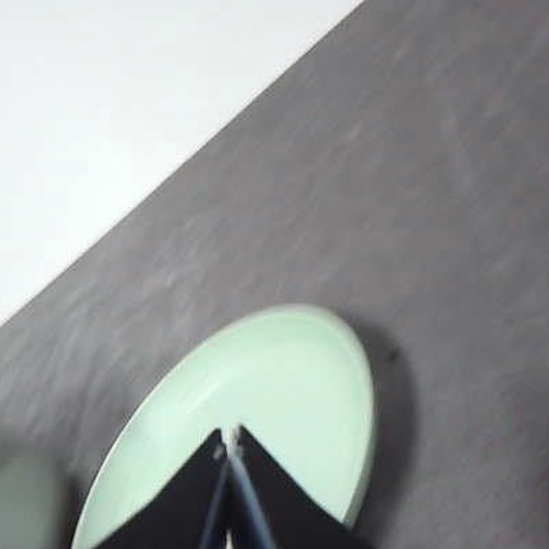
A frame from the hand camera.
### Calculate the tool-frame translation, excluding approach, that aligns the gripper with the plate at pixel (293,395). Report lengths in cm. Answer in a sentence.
The gripper should go 3.4 cm to the right and 8.1 cm down.

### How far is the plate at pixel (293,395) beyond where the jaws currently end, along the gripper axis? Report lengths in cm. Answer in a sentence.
I'd say 17.6 cm.

